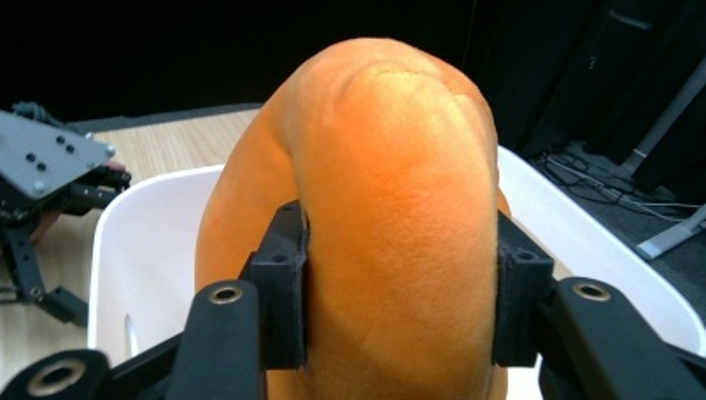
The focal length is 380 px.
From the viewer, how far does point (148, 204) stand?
0.631 feet

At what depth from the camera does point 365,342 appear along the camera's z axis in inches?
2.73

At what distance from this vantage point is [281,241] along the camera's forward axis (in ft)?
0.256

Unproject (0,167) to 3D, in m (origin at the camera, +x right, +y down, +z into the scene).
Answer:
(-0.197, -0.018, 0.211)

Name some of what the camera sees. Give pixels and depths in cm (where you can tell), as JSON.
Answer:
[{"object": "bin", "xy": [139, 227], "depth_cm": 19.3}, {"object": "soft orange ring", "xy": [393, 165]}]

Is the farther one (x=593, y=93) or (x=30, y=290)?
(x=593, y=93)

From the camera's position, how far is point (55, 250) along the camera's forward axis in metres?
0.324

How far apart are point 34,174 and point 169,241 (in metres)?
0.091

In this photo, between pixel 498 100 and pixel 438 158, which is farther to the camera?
pixel 498 100

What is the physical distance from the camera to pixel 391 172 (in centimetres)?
6.6

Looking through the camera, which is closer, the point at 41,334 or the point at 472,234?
the point at 472,234

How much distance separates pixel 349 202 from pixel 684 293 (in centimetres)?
172.7

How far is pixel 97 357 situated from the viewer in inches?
2.16

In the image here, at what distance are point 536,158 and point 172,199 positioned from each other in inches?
74.12

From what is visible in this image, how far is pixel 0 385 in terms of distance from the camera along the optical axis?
0.246 metres

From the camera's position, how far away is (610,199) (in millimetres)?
1680

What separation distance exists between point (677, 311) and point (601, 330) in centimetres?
18.5

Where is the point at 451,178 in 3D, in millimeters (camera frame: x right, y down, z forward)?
(17, -4, 67)
